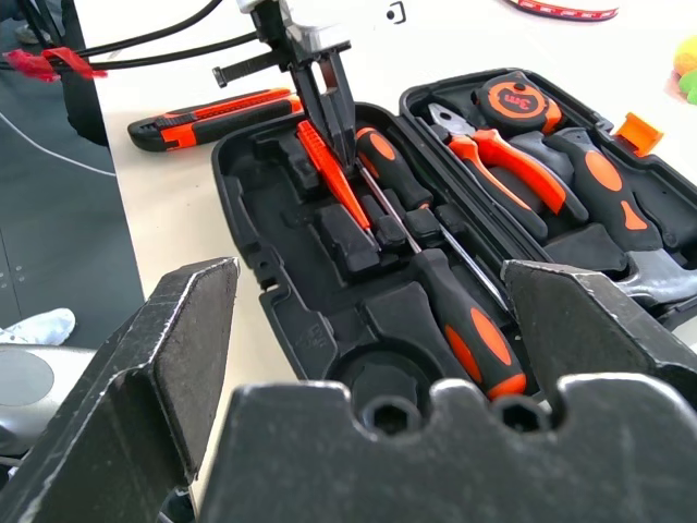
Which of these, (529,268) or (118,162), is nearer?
(529,268)

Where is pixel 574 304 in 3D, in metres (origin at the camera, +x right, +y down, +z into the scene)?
(0.040, 0.007, 0.074)

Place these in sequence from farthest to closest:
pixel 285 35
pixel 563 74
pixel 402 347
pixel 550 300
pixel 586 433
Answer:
pixel 563 74
pixel 285 35
pixel 402 347
pixel 550 300
pixel 586 433

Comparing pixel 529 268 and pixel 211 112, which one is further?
pixel 211 112

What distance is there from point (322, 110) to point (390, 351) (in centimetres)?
15.1

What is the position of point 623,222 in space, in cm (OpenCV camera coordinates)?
(16.5, -2.4, 25.1)

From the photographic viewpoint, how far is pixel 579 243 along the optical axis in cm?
24.4

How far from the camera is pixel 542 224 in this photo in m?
0.249

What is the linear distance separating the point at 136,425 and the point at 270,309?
15.6 centimetres

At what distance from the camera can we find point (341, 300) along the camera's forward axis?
0.756ft

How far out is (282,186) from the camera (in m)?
0.286

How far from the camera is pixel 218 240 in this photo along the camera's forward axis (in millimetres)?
271

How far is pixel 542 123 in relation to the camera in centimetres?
31.4

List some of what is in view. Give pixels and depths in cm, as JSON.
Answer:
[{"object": "slim orange screwdriver", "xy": [332, 173], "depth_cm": 27.0}, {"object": "tape measure", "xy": [516, 104], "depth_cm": 32.2}]

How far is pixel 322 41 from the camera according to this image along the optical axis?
0.233 meters

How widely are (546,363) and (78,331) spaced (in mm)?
1185

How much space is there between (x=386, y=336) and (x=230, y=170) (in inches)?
6.09

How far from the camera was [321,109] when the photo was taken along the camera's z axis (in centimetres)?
26.7
